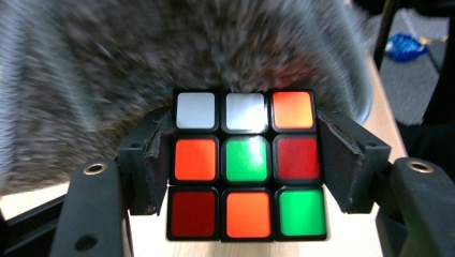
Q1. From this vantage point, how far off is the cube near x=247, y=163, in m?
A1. 0.094

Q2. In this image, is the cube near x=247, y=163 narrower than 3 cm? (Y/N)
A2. Y

